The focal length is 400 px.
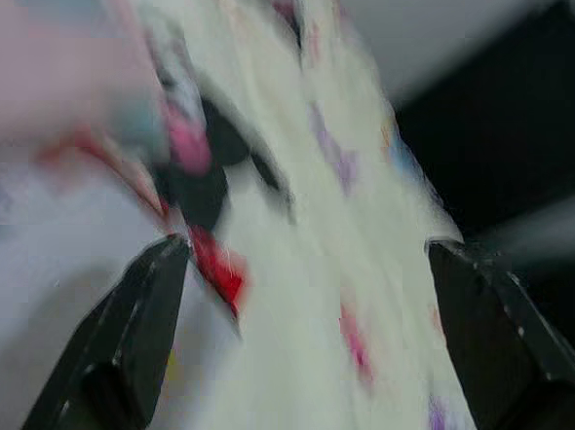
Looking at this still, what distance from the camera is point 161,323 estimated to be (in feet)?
0.283

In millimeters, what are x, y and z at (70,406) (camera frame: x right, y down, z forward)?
(-33, 29, 60)

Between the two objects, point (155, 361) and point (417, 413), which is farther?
point (417, 413)

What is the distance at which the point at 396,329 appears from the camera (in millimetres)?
413

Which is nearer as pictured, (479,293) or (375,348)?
(479,293)

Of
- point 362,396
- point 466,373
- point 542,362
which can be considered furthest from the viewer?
point 362,396

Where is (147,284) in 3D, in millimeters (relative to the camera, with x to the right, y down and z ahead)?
(-29, 14, 81)

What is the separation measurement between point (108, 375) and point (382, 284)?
40.2 cm

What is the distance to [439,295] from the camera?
0.109 m

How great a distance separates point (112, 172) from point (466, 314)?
137 mm

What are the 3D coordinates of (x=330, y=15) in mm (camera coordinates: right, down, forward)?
(97, -449, 882)

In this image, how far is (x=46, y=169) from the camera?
134mm

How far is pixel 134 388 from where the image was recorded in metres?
0.071

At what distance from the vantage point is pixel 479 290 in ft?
0.276

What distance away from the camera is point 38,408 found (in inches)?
2.37

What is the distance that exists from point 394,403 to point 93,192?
0.965 feet

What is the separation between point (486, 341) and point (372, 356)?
279mm

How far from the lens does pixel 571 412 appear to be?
65mm

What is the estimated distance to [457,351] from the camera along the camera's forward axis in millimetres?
92

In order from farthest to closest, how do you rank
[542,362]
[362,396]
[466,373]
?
1. [362,396]
2. [466,373]
3. [542,362]

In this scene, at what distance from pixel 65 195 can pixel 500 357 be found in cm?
14.2

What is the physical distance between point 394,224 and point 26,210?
1.723 feet
